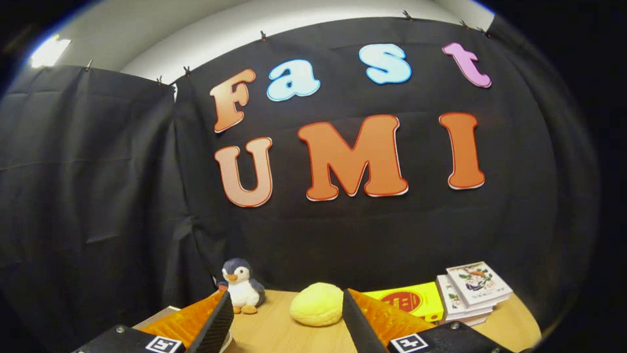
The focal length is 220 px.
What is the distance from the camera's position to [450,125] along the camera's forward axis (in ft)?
2.151

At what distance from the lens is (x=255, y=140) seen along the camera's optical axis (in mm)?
894

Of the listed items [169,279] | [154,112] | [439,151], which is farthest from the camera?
[154,112]

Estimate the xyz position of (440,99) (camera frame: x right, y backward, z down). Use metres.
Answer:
(0.477, -0.663, -0.346)

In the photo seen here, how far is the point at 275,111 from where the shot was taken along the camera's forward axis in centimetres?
87.1

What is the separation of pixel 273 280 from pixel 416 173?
0.801 metres

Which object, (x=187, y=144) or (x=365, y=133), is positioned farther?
(x=187, y=144)

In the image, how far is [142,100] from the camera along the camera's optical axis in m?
0.888

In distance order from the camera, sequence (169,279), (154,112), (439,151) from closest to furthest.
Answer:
(439,151) < (169,279) < (154,112)

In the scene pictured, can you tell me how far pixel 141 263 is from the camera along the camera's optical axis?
692mm

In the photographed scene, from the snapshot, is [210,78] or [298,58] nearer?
[298,58]

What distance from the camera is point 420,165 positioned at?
0.693 meters

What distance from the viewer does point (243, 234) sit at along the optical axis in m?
0.940

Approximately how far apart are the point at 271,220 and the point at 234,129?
1.691ft

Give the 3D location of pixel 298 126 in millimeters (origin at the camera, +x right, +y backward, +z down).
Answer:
(-54, -836, -228)

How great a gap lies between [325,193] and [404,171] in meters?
0.303

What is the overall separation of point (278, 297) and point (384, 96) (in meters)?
0.926

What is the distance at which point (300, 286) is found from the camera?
0.822 metres

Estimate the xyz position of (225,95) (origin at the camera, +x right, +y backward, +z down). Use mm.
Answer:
(-430, -969, -489)

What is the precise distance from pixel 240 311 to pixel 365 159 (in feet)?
2.461

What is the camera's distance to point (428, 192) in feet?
2.241

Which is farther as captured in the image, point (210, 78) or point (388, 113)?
point (210, 78)

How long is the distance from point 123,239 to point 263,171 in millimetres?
746
